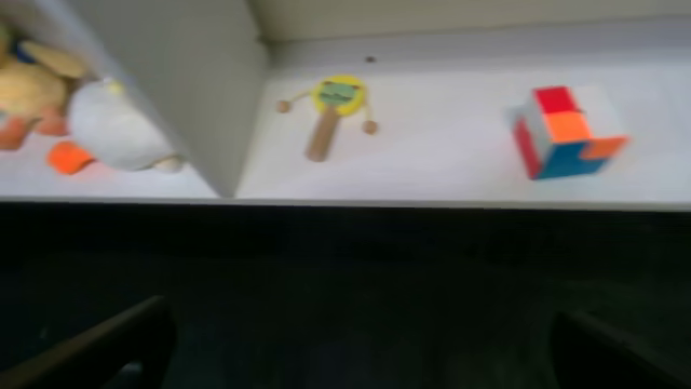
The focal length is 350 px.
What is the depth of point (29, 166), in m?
0.36
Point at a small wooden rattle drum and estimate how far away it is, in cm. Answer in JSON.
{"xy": [339, 93], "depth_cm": 33.7}
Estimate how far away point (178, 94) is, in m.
0.23
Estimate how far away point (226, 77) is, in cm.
29.3
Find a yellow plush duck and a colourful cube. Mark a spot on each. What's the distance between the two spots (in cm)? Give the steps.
Yellow plush duck: pixel (32, 81), depth ≈ 35.8 cm
Colourful cube: pixel (569, 134), depth ≈ 23.7 cm
Difference across the image ≈ 47.5 cm
Depth difference = 35.8 - 23.7 = 12.1 cm
Total distance = √(difference across the image² + depth difference²) = √(47.5² + 12.1²) = 49.0 cm
